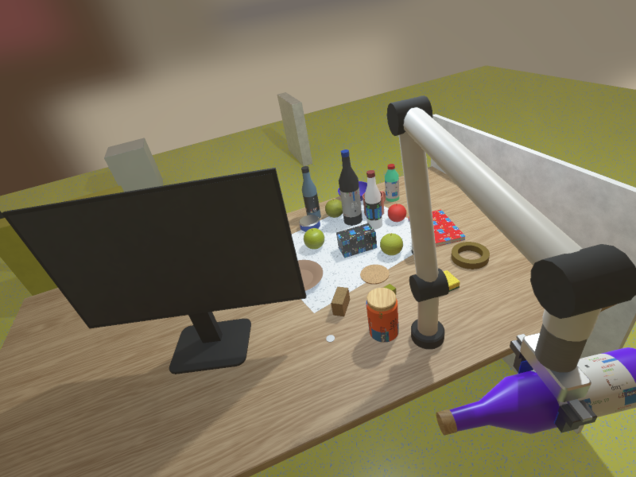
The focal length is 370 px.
For this image, determine the depth of the coaster at [374, 273]. (in centimetres) Reply in plain English.
In camera coordinates, the coaster at [374, 273] has a depth of 121.1 cm.
Give the 3D distance separating the coaster at [374, 273] and the can at [309, 222]. (in centimetres) Reply in plain English.
Between the coaster at [374, 273] and the can at [309, 222], the distance is 38.7 cm.
How much distance separates the camera from the jar at [382, 315]? (in centimetres) Reply in plain English.
The distance between the lens and the jar at [382, 315] is 92.0 cm.
Need to know how much deeper the point at [469, 209] is than the point at [232, 330]. (in centimetres) Reply in plain English.
Measured from the camera, the point at [469, 209] sits behind the point at [232, 330] by 34.0 cm.
